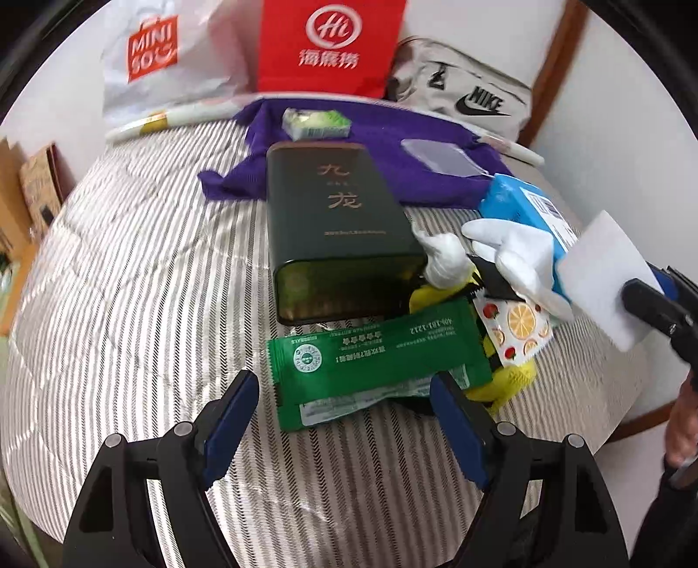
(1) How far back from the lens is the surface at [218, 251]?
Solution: 7.3 in
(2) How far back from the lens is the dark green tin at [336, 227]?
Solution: 5.0 in
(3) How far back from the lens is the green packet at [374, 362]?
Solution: 5.7 in
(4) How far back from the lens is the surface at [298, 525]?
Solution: 4.2 in
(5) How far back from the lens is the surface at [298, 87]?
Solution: 13.4 in
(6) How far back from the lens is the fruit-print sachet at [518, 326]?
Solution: 6.4 in
